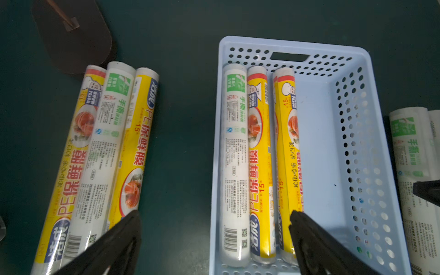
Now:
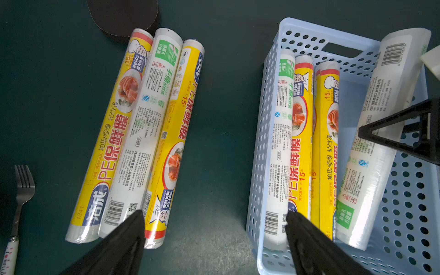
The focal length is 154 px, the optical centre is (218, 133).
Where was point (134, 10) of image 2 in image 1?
[89, 45]
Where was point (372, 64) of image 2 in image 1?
[324, 64]
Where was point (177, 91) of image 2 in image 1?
[130, 119]
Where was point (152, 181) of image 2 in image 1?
[110, 210]
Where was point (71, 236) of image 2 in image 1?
[34, 274]
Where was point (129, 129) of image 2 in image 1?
[85, 163]
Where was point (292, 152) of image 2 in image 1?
[251, 164]
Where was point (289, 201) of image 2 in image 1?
[252, 214]
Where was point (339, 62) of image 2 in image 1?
[291, 67]
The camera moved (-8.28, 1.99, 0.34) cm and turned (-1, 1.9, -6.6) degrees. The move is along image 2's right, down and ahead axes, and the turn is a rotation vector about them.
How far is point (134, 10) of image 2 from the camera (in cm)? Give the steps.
Same point in image 1: (89, 45)
Lens distortion: small, but non-square pixels can throw off triangulation
Depth by eye ~ 28.0 cm
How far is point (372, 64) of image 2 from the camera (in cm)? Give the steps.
Same point in image 1: (324, 64)
Lens distortion: small
Without the rotation = (324, 64) rotated by (1, -1.9, 6.6) degrees = (325, 75)
Shift in x = 325 - 372 = -47 px
Pixels from centre = 325 - 218 = 107 px
Depth = (focal length * move right - pixels from centre * move ahead) / shift = (154 * (-8.28) - 107 * 0.34) / (-47) = (-1275.12 - 36.38) / (-47) = -1311.5 / (-47) = 27.9 cm
